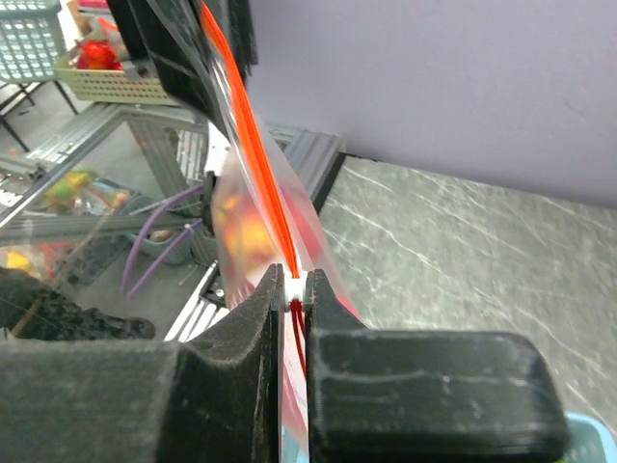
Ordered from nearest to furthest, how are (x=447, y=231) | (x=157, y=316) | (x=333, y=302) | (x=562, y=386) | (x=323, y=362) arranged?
(x=323, y=362) < (x=333, y=302) < (x=562, y=386) < (x=157, y=316) < (x=447, y=231)

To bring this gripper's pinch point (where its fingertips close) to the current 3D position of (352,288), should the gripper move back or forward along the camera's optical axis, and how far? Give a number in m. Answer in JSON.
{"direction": "forward", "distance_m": 0.381}

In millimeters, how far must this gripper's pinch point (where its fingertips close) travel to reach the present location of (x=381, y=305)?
383

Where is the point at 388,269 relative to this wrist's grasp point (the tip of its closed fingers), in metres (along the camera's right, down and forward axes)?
(0.107, 0.042, 0.398)

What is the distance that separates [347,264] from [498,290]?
0.211 metres

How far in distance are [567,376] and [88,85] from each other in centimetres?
96.6

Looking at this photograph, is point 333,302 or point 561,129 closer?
point 333,302

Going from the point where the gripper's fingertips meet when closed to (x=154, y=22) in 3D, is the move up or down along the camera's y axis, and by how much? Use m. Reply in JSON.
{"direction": "up", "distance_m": 0.118}

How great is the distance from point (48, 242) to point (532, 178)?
83.9 cm

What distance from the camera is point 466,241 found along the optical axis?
57.1cm

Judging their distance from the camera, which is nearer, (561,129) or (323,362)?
(323,362)

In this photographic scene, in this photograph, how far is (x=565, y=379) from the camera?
17.30 inches

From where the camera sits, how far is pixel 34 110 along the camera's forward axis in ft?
8.281

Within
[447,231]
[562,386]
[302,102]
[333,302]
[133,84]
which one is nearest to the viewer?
[333,302]

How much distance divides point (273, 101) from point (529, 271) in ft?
1.726

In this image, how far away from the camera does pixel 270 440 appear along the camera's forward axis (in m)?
0.075

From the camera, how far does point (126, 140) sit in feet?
2.741

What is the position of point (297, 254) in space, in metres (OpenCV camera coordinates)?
(-0.007, 0.010, 0.153)

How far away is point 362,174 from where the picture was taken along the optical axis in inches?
26.60

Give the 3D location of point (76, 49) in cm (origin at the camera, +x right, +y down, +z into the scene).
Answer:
(-50.8, -38.0, 79.7)

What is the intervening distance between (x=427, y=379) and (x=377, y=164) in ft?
2.229

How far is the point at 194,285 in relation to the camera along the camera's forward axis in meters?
0.558

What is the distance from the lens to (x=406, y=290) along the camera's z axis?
52.3 cm

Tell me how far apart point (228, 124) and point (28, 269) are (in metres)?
0.613

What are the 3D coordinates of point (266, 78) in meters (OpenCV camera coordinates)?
(-0.090, -0.274, 0.690)

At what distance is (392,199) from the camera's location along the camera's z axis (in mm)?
633

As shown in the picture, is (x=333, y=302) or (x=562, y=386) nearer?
(x=333, y=302)
